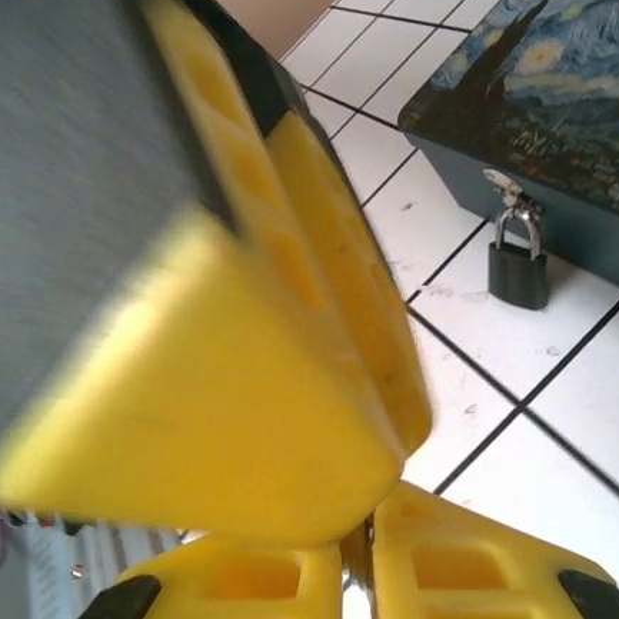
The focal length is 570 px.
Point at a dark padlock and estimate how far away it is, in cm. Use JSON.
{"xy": [518, 275], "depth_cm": 27.7}
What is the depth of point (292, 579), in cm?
7.1
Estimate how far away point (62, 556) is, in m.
0.40
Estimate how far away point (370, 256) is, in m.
0.10
